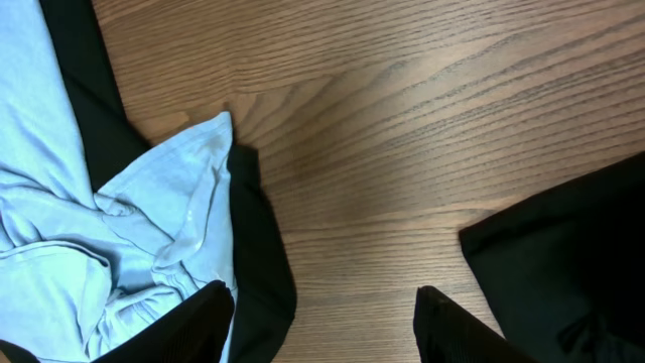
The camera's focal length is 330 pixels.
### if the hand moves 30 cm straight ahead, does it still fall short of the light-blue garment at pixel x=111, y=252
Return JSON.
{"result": false}

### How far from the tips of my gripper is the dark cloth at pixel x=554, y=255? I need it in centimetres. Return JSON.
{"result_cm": 25.0}

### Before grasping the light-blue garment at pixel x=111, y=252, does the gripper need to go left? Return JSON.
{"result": true}

